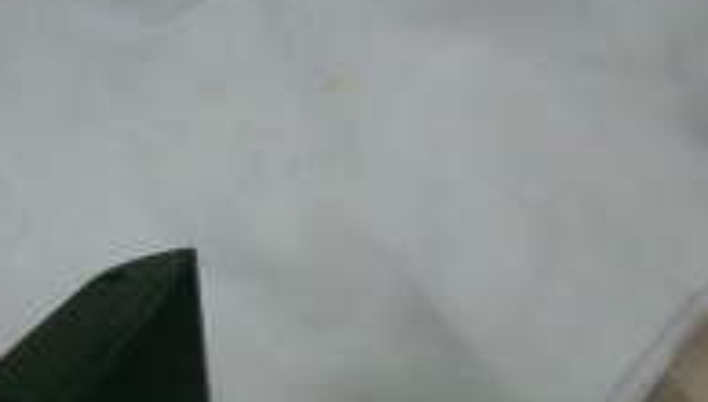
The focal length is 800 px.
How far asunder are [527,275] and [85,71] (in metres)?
0.095

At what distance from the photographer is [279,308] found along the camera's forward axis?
0.465 ft

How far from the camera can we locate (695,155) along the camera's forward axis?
0.417 feet

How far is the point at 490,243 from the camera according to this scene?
136mm

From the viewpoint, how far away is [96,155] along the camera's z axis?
0.157 metres

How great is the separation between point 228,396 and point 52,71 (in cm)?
7.5

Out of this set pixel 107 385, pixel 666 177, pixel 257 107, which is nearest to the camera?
pixel 107 385

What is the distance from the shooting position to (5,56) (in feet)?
0.553

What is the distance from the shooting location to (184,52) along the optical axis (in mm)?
160

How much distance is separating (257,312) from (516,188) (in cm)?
5.1

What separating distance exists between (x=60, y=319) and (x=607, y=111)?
0.312 ft

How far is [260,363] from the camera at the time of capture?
14.0 cm

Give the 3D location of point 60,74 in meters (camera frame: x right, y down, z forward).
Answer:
(-0.057, -0.025, 0.164)

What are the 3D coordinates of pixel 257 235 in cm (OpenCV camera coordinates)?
(-1.7, 0.6, 14.6)

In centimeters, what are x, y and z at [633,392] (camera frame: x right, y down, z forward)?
(4.7, 3.2, 12.8)

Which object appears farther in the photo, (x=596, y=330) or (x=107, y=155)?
(x=107, y=155)

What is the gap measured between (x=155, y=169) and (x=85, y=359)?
8.5cm

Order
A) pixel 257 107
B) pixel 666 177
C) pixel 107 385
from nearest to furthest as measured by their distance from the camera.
pixel 107 385, pixel 666 177, pixel 257 107

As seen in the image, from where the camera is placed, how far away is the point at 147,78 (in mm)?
160

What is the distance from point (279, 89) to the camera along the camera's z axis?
0.153 meters

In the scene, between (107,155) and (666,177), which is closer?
(666,177)

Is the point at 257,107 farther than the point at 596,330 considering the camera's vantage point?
Yes

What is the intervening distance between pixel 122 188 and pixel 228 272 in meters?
0.027
